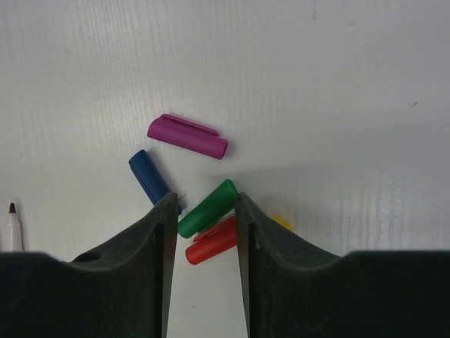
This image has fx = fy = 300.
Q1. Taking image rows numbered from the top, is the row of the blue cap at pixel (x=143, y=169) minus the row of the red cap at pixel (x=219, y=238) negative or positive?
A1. negative

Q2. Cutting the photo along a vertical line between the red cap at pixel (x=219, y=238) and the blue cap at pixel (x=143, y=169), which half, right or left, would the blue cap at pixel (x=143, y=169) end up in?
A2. left

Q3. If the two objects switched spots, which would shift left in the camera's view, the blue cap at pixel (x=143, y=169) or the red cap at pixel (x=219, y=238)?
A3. the red cap

